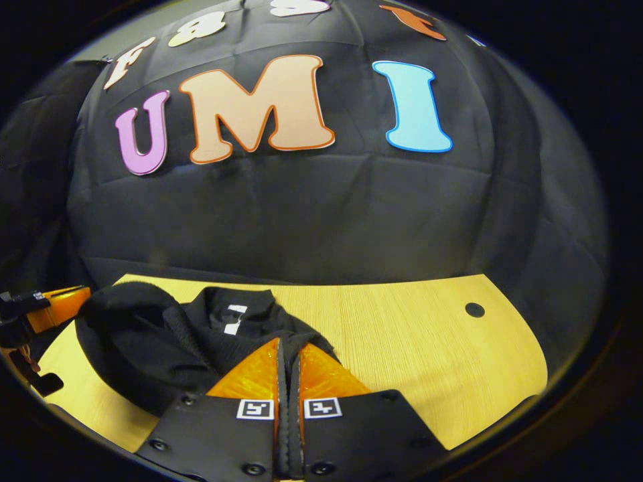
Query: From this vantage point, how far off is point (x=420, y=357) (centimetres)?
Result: Roughly 27.9 centimetres from the viewpoint.
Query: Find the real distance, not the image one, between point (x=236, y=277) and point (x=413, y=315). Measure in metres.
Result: Estimated: 0.478 metres.
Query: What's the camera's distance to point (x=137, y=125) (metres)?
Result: About 0.401 metres from the camera.
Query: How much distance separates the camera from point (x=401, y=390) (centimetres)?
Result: Approximately 22.3 centimetres.
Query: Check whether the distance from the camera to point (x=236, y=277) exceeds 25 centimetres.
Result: Yes.
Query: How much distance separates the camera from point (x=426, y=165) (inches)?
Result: That's 17.0 inches.
